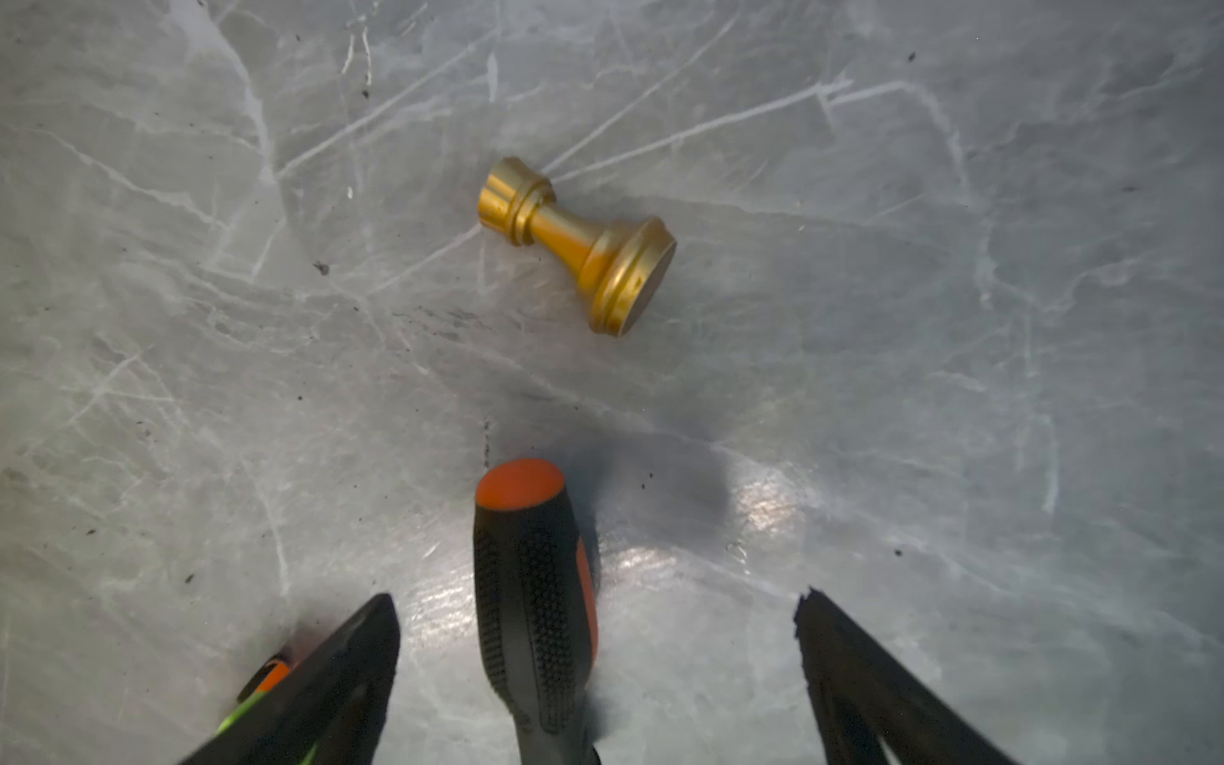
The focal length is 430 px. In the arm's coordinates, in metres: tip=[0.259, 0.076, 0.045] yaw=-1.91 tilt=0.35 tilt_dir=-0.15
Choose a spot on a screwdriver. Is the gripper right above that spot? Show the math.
Screwdriver: pixel (531, 595)
Where the gripper would land: (599, 571)
Error right in the image ≈ -0.016 m
Error up in the image ≈ 0.000 m
Image right, in the arm's axes = (cos(yaw), sin(yaw)) = (cos(-1.91), sin(-1.91)) = (-0.333, -0.943)
Image up, in the arm's axes = (-sin(yaw), cos(yaw)) = (0.943, -0.333)
Move = error right × image right + error up × image up = -0.016 × (-0.333, -0.943) + 0.000 × (0.943, -0.333) = (0.005, 0.015) m
New position = tip + move = (0.259, 0.076) + (0.005, 0.015) = (0.264, 0.091) m
Distance to move = √(0.005² + 0.015²) = 0.016 m
Lined up (within 0.02 m)? 0.016 < 0.02, so yes
